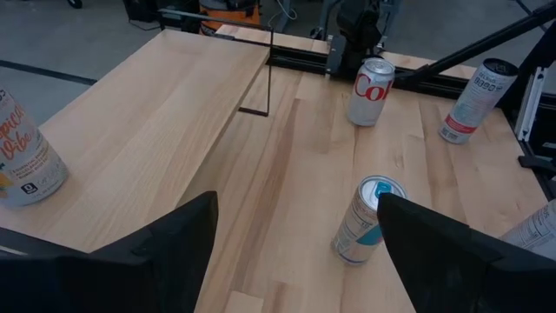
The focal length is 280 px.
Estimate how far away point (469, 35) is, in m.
2.929
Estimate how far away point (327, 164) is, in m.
0.502
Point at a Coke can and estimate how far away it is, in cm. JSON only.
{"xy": [375, 74], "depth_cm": 49.1}
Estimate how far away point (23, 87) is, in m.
1.928
